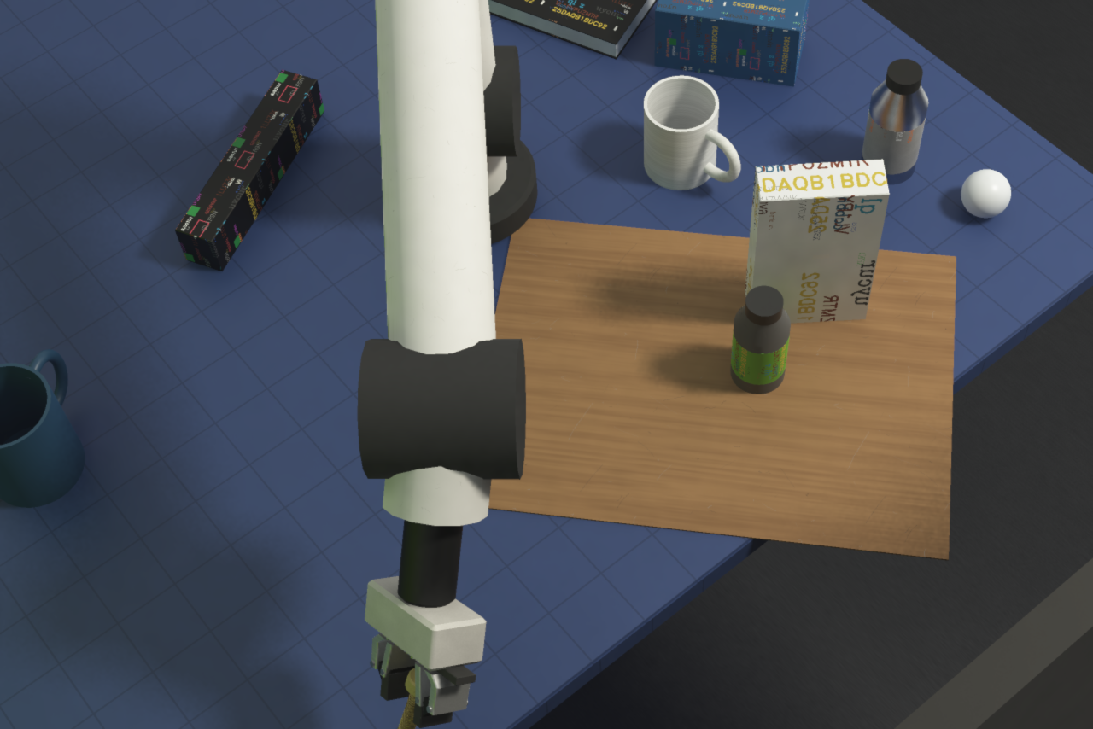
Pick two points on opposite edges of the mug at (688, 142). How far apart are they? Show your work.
Physical span ≈ 10.0 cm
Opposite edges: (676, 76), (696, 186)
Apparent span = √((696 − 676)² + (186 − 76)²) = 112 px
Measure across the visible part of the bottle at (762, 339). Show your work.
Physical span ≈ 4.4 cm
Opposite edges: (733, 337), (788, 342)
Apparent span = √((788 − 733)² + (342 − 337)²) = 55 px
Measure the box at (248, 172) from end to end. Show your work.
Physical span ≈ 21.0 cm
Opposite edges: (192, 261), (309, 77)
Apparent span = √((309 − 192)² + (261 − 77)²) = 218 px
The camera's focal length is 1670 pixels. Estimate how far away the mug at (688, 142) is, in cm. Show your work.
Depth = focal length × physical span ÷ apparent span = 1670 × 10.0 ÷ 112 = 149.1 cm
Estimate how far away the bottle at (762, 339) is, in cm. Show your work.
Depth = focal length × physical span ÷ apparent span = 1670 × 4.4 ÷ 55 = 133.6 cm
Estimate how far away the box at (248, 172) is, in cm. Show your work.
Depth = focal length × physical span ÷ apparent span = 1670 × 21.0 ÷ 218 = 160.9 cm
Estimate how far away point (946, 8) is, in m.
2.91
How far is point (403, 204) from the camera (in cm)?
111.0
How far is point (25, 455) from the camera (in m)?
1.31
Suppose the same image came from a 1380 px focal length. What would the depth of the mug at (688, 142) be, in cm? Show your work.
Depth = focal length × physical span ÷ apparent span = 1380 × 10.0 ÷ 112 = 123.2 cm
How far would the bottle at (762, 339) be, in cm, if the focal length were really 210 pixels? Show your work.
Depth = focal length × physical span ÷ apparent span = 210 × 4.4 ÷ 55 = 16.8 cm
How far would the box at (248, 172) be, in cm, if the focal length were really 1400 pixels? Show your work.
Depth = focal length × physical span ÷ apparent span = 1400 × 21.0 ÷ 218 = 134.9 cm
